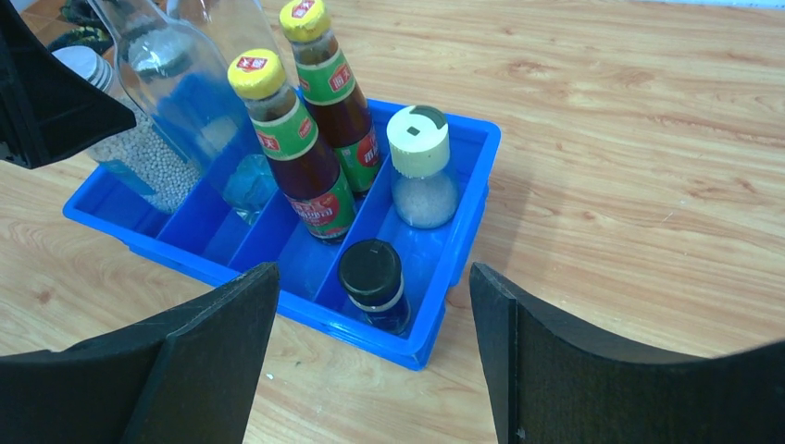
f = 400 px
(1) Estimate how far from the lens the small black-capped bottle is. [meters] Tell me briefly.
Solution: 0.25 m.
(2) Estimate how far from the lens the blue bin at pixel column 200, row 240 is. [meters] Tell me briefly.
Solution: 0.39 m.
(3) can u tell if the blue bin is left or right of gripper
Tell me briefly.
Solution: Left for the blue bin.
